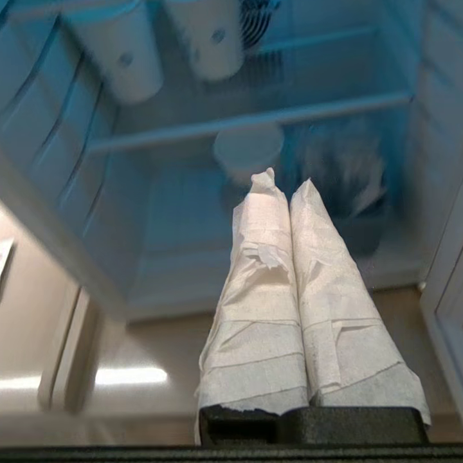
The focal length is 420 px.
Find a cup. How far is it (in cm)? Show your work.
Pixel: (216, 42)
Edge pixels: (180, 41), (241, 37)
Apparent size = √((241 - 180)² + (41 - 37)²) = 61 px
True size ≈ 5.7 cm
Depth = focal length · true size / apparent size = 420 · 5.7 / 61 = 39.2 cm
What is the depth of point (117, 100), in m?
0.424
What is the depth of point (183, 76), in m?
0.431
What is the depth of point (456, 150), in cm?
30.3
